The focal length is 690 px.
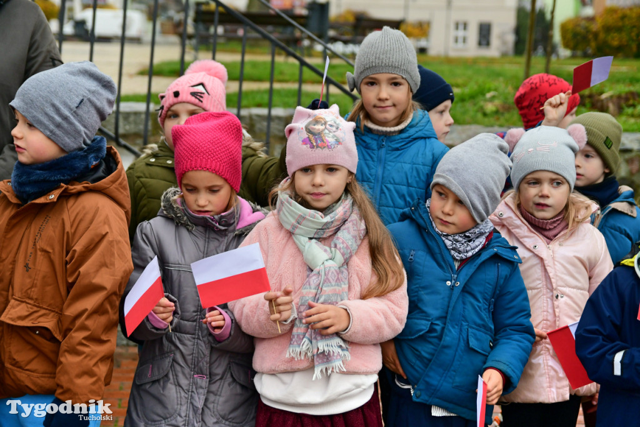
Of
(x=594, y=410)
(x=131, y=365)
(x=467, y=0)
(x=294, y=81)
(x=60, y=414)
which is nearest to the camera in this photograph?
(x=60, y=414)

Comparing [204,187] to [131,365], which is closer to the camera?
[204,187]

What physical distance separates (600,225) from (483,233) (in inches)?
38.3

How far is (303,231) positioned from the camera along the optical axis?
107 inches

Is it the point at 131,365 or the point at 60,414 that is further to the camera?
the point at 131,365

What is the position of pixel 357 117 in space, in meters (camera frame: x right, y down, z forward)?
(0.19, -0.48, 3.42)

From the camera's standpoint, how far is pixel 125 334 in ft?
8.62

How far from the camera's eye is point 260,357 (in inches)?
107

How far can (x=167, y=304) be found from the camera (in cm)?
266

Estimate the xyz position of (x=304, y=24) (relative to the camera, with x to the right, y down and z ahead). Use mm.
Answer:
(-264, -3248, 11898)

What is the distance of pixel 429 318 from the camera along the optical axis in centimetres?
278

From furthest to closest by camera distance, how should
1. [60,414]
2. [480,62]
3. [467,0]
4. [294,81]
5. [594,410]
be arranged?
[467,0], [480,62], [294,81], [594,410], [60,414]

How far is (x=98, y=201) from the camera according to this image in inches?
104

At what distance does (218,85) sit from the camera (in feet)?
12.2

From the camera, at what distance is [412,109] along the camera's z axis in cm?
345

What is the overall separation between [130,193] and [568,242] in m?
2.13

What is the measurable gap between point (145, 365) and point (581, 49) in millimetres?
15205

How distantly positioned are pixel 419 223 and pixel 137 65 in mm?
10294

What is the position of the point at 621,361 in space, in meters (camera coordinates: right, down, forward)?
(1.08, 0.53, 2.47)

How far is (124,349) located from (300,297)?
3160mm

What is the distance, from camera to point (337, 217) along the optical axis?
2732mm

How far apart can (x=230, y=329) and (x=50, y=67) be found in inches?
63.0
